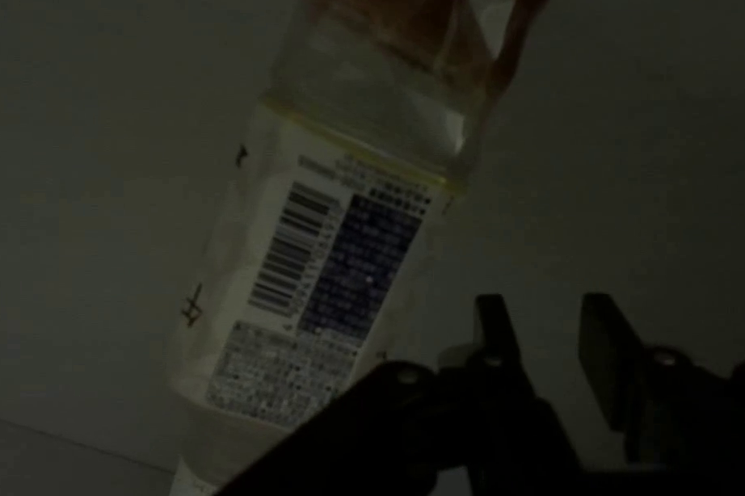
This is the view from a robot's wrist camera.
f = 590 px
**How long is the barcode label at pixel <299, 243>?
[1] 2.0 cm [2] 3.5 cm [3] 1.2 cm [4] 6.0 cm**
2

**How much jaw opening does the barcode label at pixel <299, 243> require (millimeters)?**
12 mm

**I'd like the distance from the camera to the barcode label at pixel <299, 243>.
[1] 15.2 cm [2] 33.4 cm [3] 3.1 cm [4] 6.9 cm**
1

